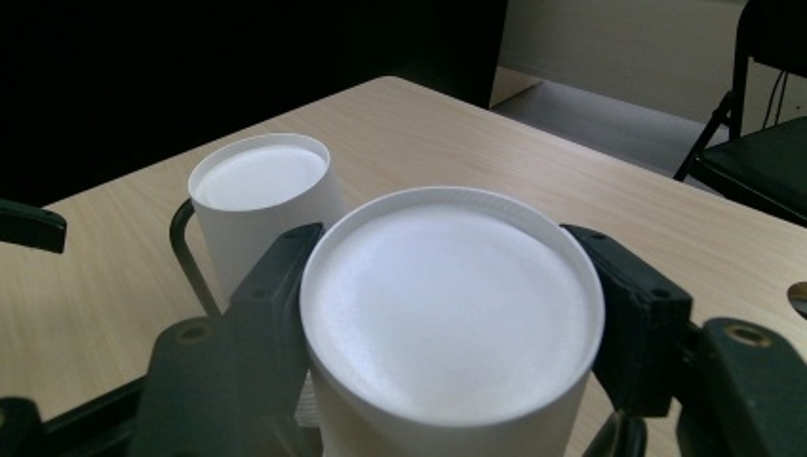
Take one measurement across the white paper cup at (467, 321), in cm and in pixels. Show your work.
True span ≈ 5.3 cm
Opposite edges: (303, 321), (602, 321)
Apparent span = 602 - 303 = 299 px
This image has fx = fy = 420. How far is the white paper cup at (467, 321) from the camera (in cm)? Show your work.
Depth = focal length * true span / apparent span = 420 * 5.3 / 299 = 7.4 cm
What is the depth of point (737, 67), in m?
0.778
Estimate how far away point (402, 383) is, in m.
0.068
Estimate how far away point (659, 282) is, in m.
0.073
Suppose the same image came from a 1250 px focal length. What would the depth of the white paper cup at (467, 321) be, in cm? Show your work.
Depth = focal length * true span / apparent span = 1250 * 5.3 / 299 = 22.2 cm
